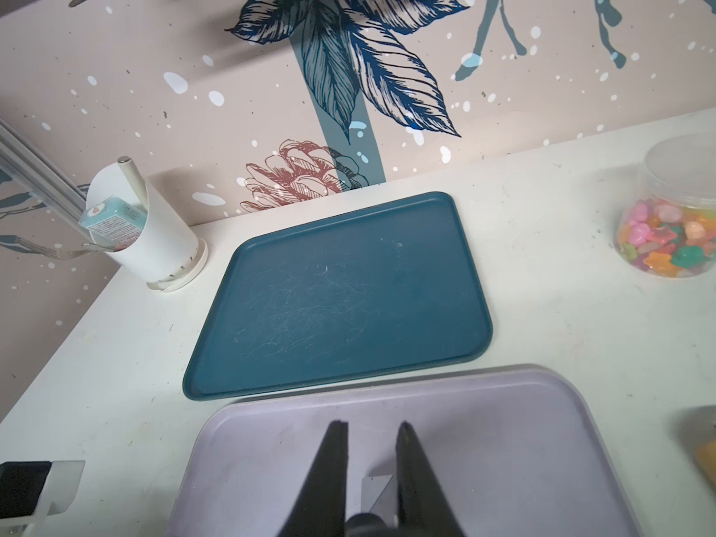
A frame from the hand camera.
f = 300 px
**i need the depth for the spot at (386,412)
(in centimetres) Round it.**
30 cm

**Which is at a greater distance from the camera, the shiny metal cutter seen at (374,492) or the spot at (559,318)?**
The spot at (559,318)

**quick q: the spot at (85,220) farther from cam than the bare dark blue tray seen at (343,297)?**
Yes

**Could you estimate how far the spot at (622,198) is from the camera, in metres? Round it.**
0.37 m

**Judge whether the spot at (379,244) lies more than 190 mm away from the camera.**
Yes

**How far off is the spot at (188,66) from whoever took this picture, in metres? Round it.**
0.47 m

